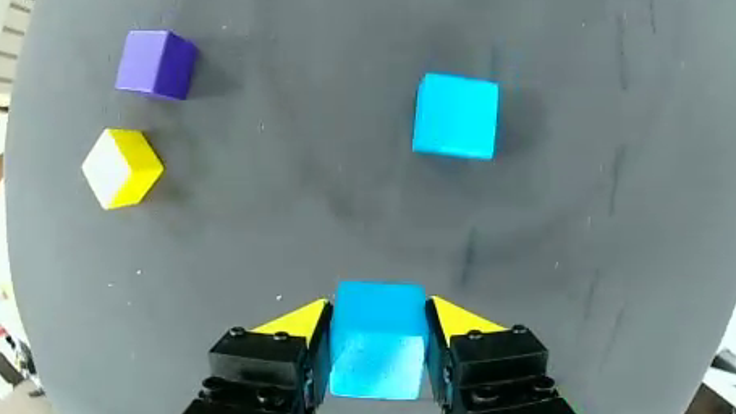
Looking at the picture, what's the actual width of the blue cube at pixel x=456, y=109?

Looks like 0.032 meters.

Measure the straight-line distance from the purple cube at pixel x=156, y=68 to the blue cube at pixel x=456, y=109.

It's about 0.135 meters.

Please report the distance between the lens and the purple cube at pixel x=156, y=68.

Its depth is about 0.124 meters.

